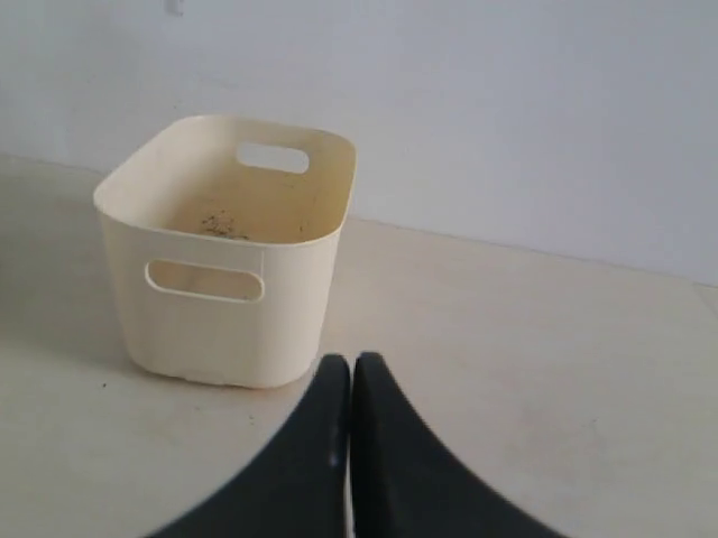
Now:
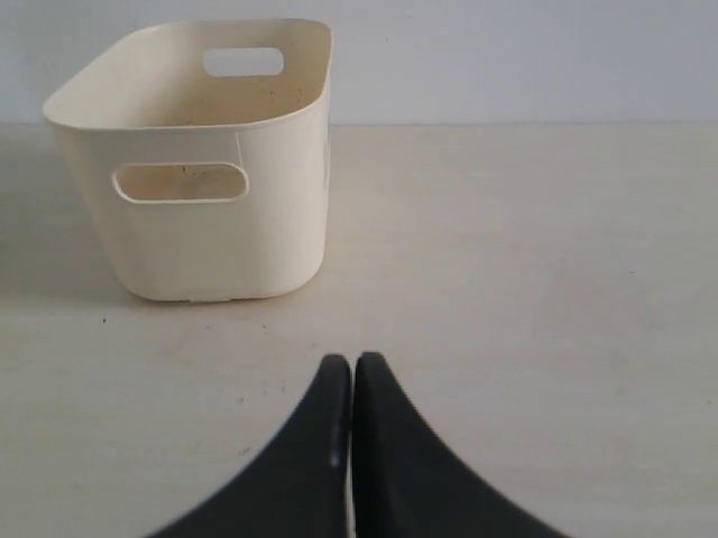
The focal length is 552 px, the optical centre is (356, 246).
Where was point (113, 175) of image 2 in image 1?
[146, 265]
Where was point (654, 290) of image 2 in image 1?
[609, 440]
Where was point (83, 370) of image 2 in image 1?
[77, 434]
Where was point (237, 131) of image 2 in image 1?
[263, 249]
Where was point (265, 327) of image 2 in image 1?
[251, 418]
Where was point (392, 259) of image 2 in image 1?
hidden
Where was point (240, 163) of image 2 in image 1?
[261, 274]
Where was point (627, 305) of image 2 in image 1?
[583, 451]
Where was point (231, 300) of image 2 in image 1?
[224, 385]
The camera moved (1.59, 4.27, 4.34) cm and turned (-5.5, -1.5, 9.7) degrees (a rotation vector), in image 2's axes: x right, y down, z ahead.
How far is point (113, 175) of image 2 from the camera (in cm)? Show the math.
Match in image 1: (146, 265)
Lens distortion: small
Corrected for the turn = (146, 265) rotated by (5.5, 1.5, -9.7) degrees = (164, 246)
Disparity in y = 246 - 175 = 71 px
Pixels from centre = 246 - 246 = 0 px
Depth = (focal length * move down - pixels from centre * move ahead) / disparity = (552 * 4.27 - 0 * 4.34) / 71 = (2357.04 - 0) / 71 = 2357.04 / 71 = 33.2 cm
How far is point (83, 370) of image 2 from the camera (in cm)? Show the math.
Match in image 1: (77, 434)
Lens distortion: small
Corrected for the turn = (77, 434) rotated by (5.5, 1.5, -9.7) degrees = (133, 416)
Disparity in x = 133 - 83 = 50 px
Pixels from centre = 133 - 356 = -223 px
Depth = (focal length * move right - pixels from centre * move ahead) / disparity = (552 * 1.59 - (-223) * 4.34) / 50 = (877.68 - (-967.82)) / 50 = 1845.5 / 50 = 36.9 cm
